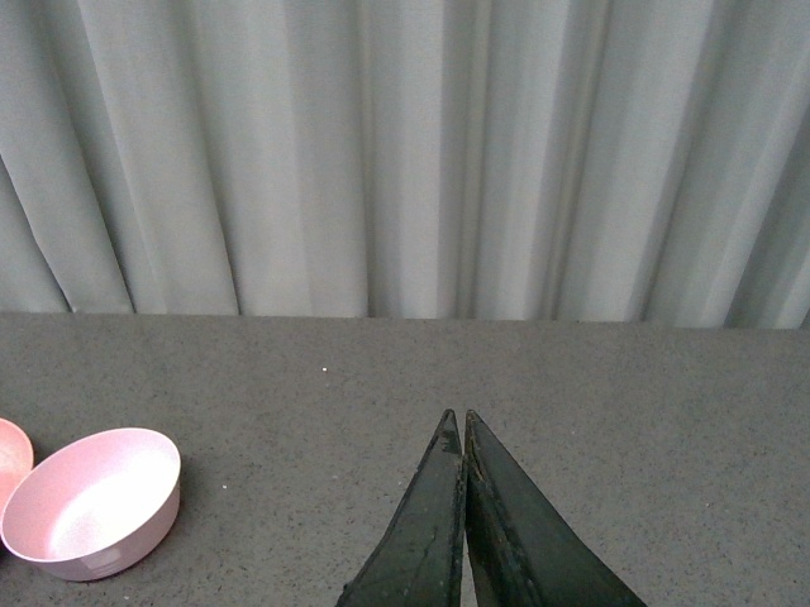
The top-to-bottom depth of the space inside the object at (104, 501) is 41 mm.
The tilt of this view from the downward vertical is 60 degrees.
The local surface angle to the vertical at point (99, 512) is 81 degrees.
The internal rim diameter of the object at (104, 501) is 114 mm.
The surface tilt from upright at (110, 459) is 31 degrees.
